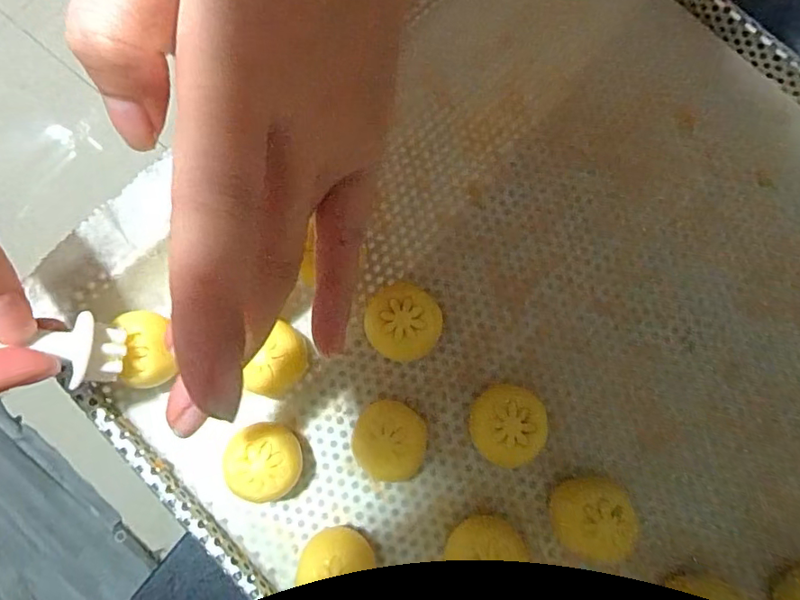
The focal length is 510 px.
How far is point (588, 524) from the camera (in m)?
0.169
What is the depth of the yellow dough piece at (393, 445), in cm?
18.6
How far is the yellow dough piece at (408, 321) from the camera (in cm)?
19.4
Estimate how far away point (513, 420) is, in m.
0.175
